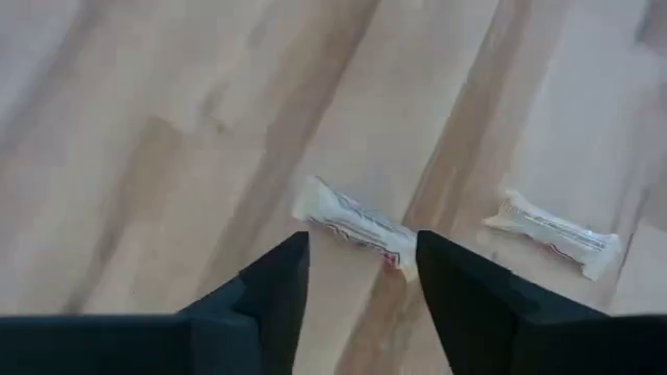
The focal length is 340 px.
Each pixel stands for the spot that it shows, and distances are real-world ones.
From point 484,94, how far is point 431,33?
0.06 metres

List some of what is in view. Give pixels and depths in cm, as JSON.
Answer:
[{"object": "pale candy", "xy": [355, 225], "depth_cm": 20.4}]

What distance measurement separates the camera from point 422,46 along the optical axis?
0.23 metres

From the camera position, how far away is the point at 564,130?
9.04 inches

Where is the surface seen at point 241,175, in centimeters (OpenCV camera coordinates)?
(-5.7, -0.8, 20.4)

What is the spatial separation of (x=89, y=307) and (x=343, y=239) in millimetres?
146

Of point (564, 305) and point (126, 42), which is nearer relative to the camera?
point (564, 305)

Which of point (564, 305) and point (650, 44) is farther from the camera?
point (650, 44)

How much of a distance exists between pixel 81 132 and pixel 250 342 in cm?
20.9

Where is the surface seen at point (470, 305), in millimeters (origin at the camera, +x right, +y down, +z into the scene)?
(28, 24, 70)

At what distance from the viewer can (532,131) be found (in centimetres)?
22.8

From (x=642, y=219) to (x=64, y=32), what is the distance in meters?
0.39

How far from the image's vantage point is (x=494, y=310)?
0.204 feet

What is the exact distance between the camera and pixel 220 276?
19.3 centimetres

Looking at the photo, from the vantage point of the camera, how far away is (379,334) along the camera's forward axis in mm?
199

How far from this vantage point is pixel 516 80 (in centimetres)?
23.4

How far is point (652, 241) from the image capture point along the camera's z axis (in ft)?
0.75
